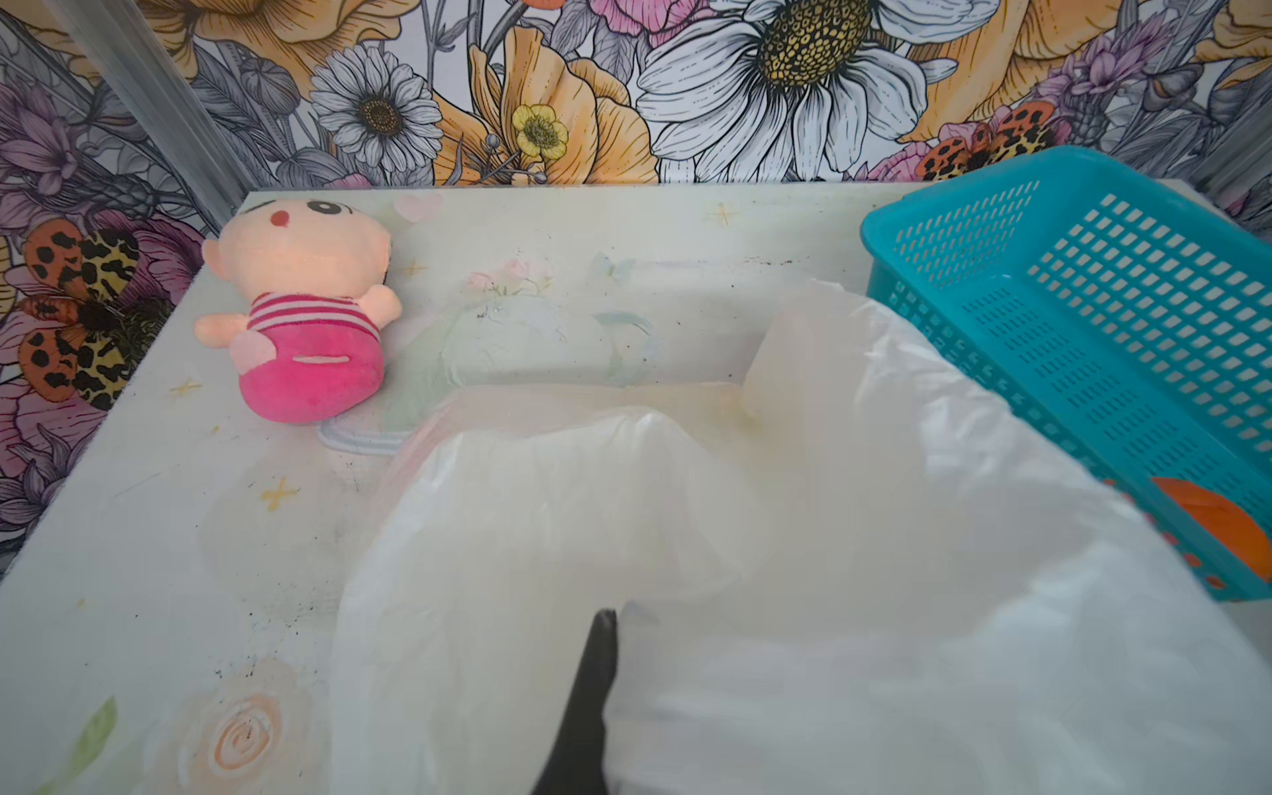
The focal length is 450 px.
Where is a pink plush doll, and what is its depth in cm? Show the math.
Location: (302, 255)
Opposite edges: (287, 422), (309, 200)
Span in the image = sqrt((309 - 287)^2 + (422 - 200)^2) = 223 px
Physical span ≈ 16.1 cm
Depth = focal length * physical span / span in the image = 450 * 16.1 / 223 = 32.5 cm
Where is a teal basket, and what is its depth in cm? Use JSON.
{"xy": [1084, 288], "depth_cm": 40.6}
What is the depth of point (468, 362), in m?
0.375
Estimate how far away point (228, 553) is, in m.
0.287
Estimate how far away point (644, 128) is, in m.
0.496
